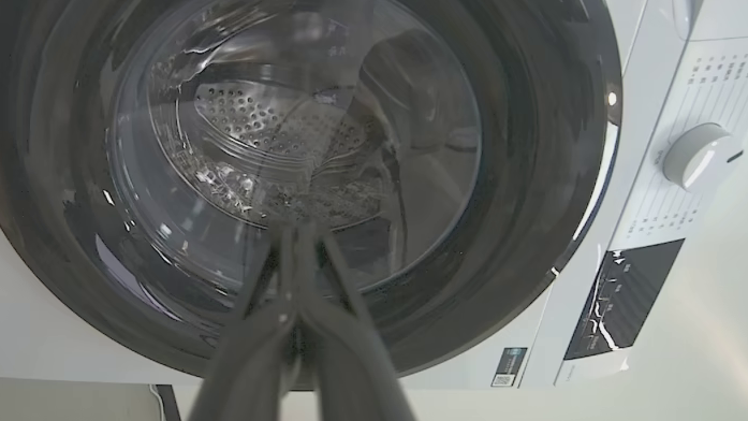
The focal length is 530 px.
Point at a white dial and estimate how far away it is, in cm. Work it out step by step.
Position in the image: (707, 150)
Edge pixels: (680, 186), (723, 128)
Size in the image = sqrt((723 - 680)^2 + (186 - 128)^2) = 72 px
True size ≈ 5.7 cm
Depth = focal length * true size / size in the image = 530 * 5.7 / 72 = 42.0 cm
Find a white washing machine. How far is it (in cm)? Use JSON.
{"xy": [163, 19], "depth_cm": 39.7}
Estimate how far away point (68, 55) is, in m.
0.388
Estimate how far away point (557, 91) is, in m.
0.372
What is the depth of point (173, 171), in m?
0.493
